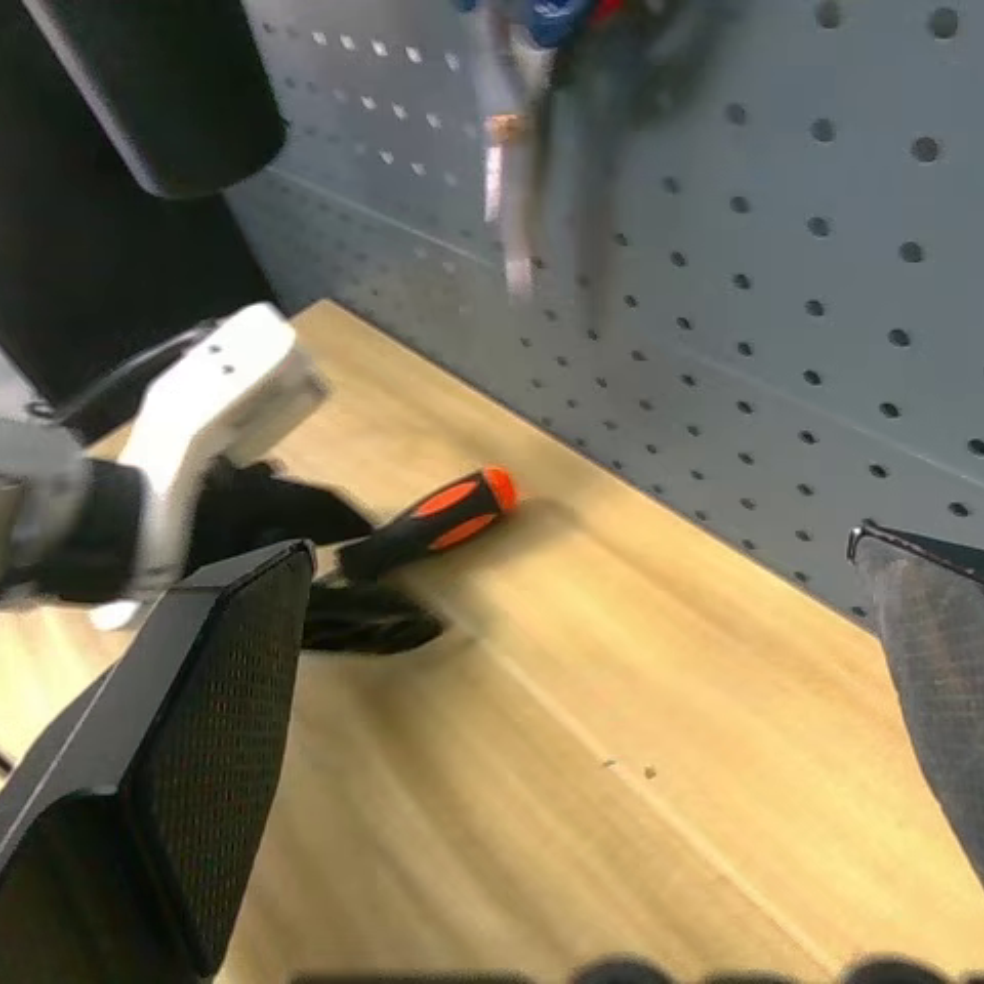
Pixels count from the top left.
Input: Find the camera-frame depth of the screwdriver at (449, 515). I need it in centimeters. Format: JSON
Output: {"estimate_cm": 35.9}
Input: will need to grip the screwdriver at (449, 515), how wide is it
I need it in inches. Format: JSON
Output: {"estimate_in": 1.0}
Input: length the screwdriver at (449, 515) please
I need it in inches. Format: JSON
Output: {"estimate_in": 3.3}
